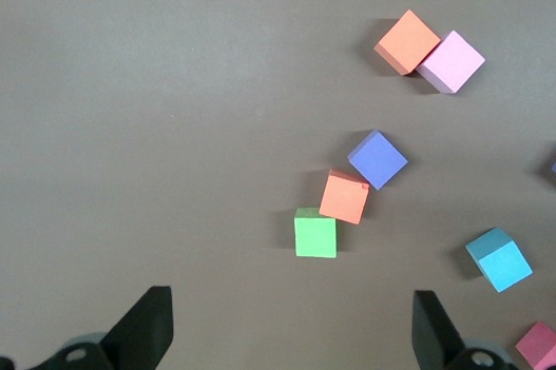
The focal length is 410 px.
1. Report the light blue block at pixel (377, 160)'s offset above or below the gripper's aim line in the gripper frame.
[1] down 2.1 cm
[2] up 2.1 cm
[2] up 2.1 cm
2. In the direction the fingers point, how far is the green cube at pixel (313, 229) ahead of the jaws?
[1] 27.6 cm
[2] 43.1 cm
[2] 43.1 cm
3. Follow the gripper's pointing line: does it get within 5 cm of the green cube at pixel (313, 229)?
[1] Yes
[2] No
[2] No
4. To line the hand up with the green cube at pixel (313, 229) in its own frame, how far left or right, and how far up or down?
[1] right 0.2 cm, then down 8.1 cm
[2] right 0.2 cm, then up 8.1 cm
[1] right 0.2 cm, then down 8.1 cm
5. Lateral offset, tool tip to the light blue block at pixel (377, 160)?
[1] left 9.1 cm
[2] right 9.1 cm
[2] right 9.1 cm
